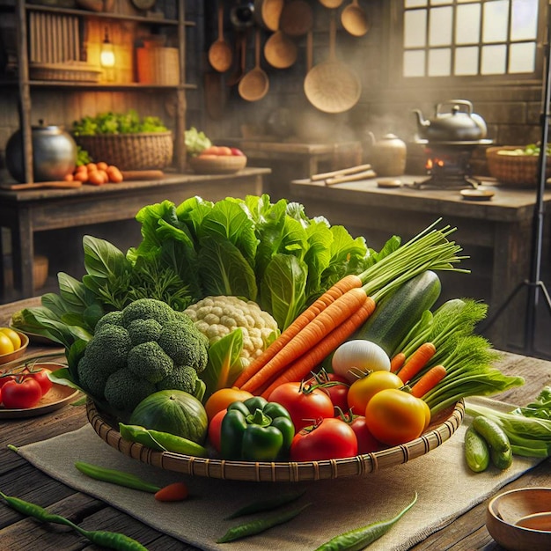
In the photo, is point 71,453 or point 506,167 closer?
point 71,453

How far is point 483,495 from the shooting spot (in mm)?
1082

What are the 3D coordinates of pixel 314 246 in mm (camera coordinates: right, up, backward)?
(82, 60, -1597)

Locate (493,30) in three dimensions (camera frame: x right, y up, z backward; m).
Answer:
(1.38, 1.55, -4.81)

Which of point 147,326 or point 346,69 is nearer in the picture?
point 147,326

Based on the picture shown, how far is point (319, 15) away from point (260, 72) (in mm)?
657

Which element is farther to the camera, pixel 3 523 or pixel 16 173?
pixel 16 173

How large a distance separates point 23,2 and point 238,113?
239 cm

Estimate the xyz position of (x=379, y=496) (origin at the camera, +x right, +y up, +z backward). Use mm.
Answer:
(148, -313, -1076)

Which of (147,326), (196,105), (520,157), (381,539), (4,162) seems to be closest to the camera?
(381,539)

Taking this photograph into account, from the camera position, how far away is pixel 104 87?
190 inches

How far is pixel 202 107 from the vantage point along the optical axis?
6266 millimetres

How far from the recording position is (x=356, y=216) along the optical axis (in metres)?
4.12

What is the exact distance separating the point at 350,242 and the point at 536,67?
342 centimetres

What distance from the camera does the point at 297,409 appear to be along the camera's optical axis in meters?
1.11

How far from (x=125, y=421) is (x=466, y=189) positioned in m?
3.08

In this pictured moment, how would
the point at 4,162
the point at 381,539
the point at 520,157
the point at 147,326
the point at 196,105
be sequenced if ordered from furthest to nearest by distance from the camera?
the point at 196,105
the point at 4,162
the point at 520,157
the point at 147,326
the point at 381,539

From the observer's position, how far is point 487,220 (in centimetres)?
353

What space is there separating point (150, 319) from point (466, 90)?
13.4 feet

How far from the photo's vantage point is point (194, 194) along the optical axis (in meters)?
4.98

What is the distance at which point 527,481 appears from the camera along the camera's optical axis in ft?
3.72

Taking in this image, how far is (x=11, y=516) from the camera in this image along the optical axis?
1.05 metres

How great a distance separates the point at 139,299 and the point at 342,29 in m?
4.64
